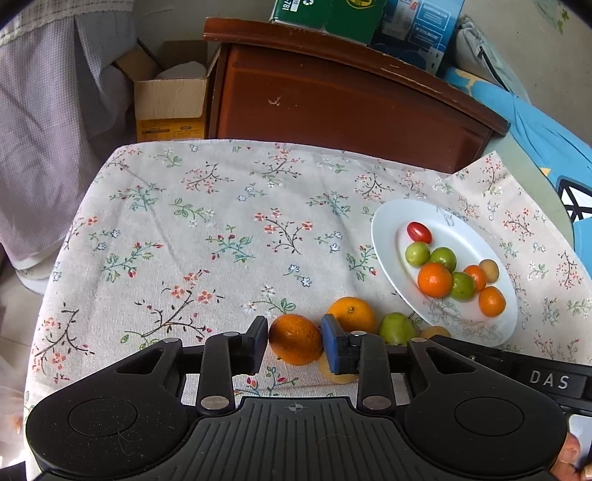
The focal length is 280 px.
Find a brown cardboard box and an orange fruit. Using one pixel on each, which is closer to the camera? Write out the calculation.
Brown cardboard box: at (171, 109), depth: about 37.0 cm
Orange fruit: at (354, 314), depth: about 17.4 cm
Depths: 17.4 < 37.0
Closer to the camera: orange fruit
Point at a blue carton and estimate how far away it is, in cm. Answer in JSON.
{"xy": [414, 32], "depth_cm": 38.7}
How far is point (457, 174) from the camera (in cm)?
41.5
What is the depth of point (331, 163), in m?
0.343
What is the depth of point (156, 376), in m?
0.068
